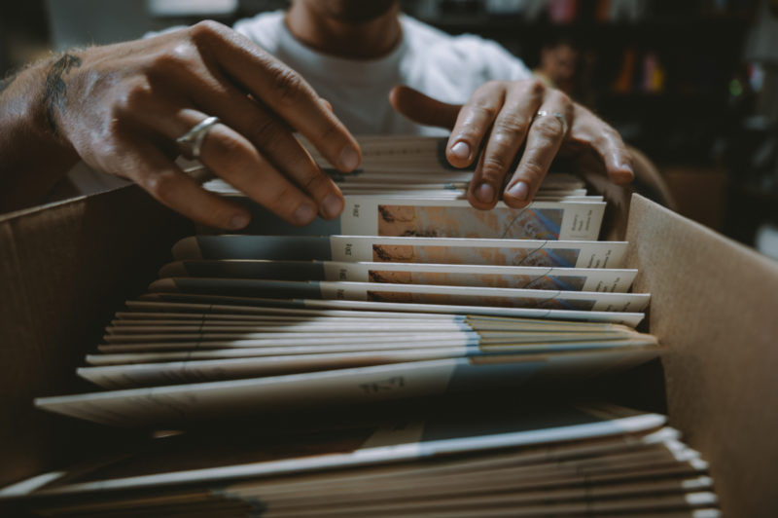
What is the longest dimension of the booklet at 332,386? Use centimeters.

18.8 cm.

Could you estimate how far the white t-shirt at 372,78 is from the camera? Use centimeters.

41.6 cm.

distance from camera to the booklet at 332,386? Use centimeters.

14.1 cm.

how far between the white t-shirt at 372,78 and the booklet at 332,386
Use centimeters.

33.9 cm.

